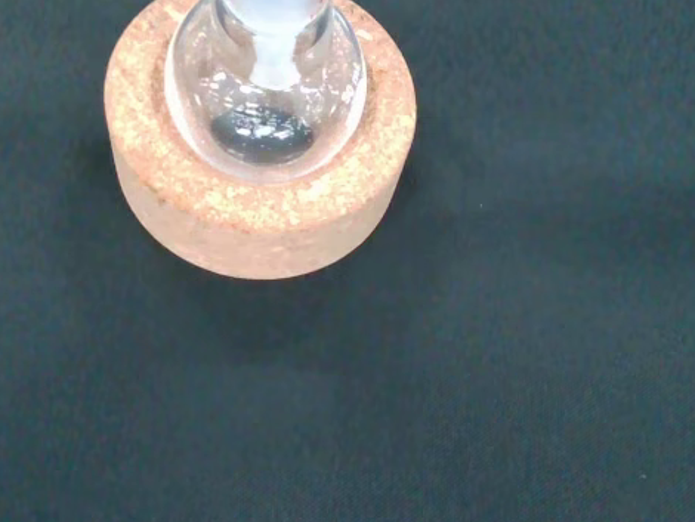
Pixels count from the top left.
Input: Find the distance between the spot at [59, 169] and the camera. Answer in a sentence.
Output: From the lens, the spot at [59, 169] is about 24.1 centimetres away.
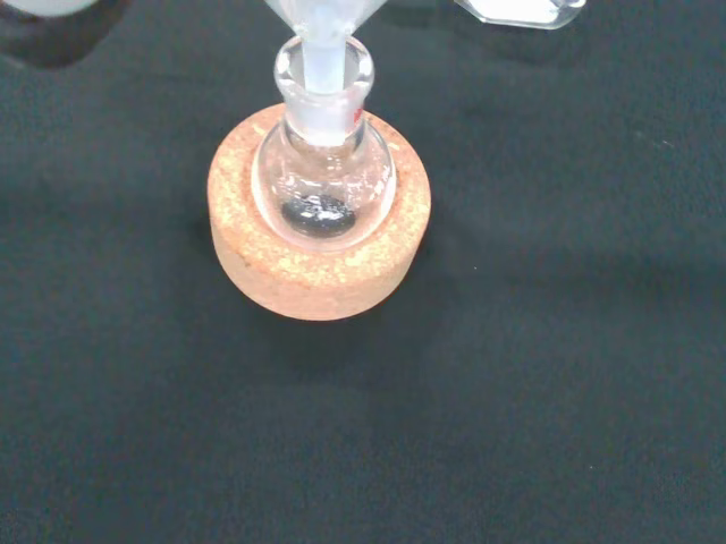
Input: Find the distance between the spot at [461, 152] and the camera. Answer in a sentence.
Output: From the lens, the spot at [461, 152] is about 29.4 centimetres away.
